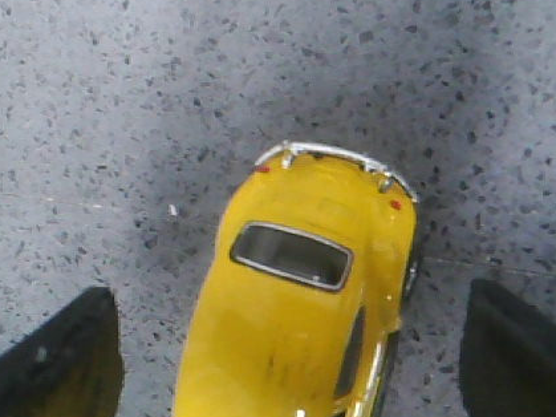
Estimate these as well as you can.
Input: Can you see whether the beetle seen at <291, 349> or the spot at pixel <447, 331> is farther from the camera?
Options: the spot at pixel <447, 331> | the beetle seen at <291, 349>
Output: the spot at pixel <447, 331>
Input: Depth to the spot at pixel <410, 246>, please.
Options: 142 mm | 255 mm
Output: 142 mm
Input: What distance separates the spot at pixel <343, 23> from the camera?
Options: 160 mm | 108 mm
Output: 160 mm
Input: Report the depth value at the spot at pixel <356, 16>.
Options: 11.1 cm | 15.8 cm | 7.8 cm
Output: 15.8 cm
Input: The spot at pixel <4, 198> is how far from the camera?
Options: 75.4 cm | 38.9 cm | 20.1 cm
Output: 20.1 cm
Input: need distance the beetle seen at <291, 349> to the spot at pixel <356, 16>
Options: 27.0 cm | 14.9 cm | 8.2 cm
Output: 8.2 cm
